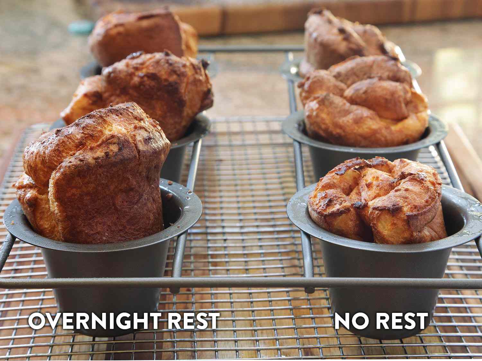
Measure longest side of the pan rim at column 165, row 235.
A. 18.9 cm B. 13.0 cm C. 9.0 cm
C.

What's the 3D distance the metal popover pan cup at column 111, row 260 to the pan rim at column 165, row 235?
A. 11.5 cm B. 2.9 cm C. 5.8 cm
B.

